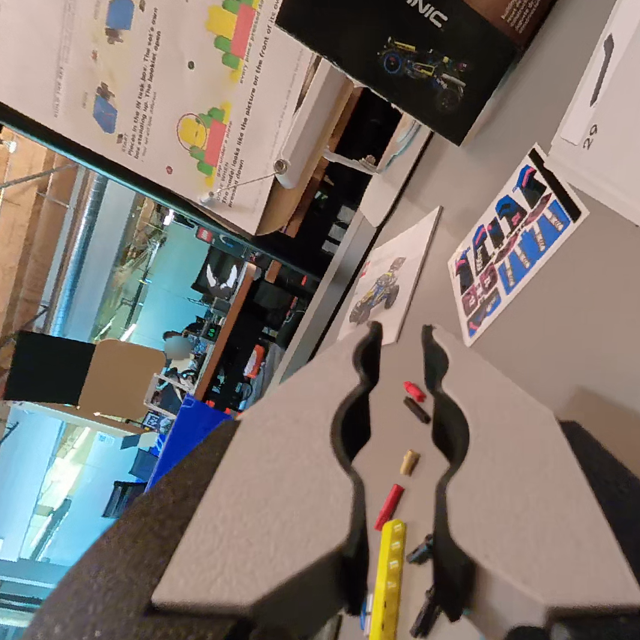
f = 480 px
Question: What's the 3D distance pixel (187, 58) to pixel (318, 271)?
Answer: 0.502 m

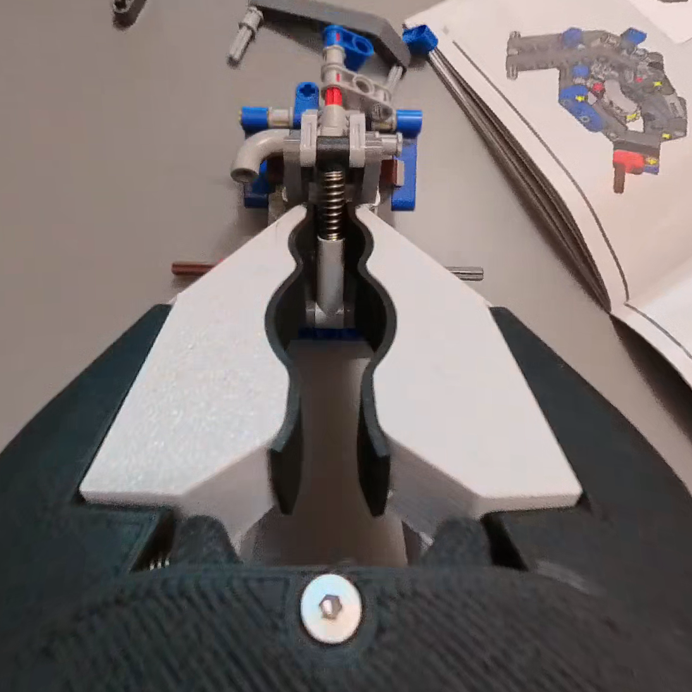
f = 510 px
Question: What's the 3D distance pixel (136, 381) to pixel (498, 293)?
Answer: 0.139 m

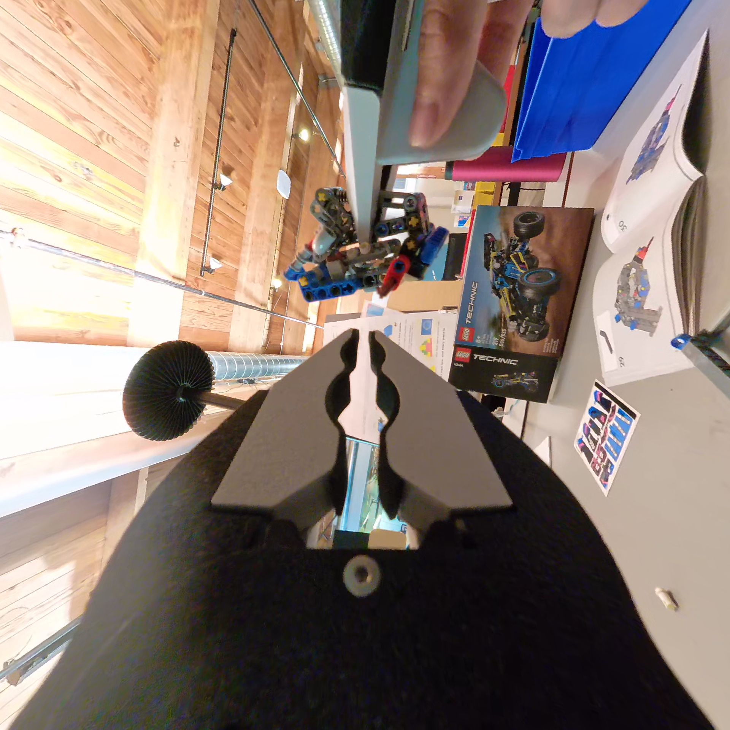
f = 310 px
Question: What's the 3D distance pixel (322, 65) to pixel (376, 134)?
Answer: 6.246 m

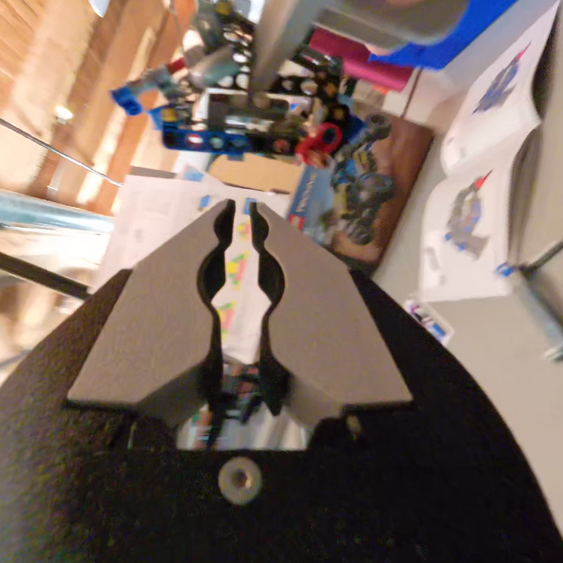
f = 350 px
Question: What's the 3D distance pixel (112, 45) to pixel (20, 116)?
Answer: 1.929 m

